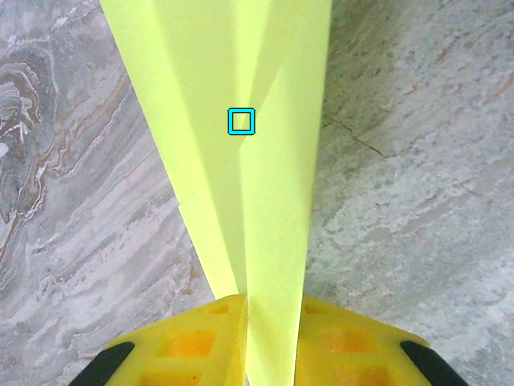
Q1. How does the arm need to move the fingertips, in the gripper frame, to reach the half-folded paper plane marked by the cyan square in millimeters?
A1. Left by 8 millimeters, up by 50 millimeters, forward by 28 millimeters

